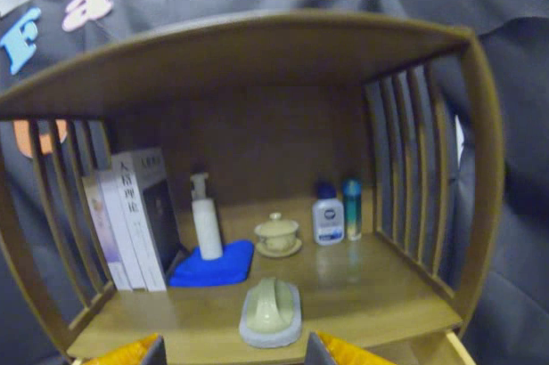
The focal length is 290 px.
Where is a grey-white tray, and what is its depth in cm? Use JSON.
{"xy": [270, 312], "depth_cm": 31.4}
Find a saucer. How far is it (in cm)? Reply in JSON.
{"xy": [268, 253], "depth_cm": 54.8}
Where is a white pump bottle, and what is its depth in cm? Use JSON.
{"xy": [206, 220], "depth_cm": 54.7}
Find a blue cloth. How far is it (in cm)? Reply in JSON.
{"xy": [217, 266], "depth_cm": 51.1}
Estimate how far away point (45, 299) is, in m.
0.299
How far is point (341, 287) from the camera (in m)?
0.410
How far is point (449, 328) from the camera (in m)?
0.263
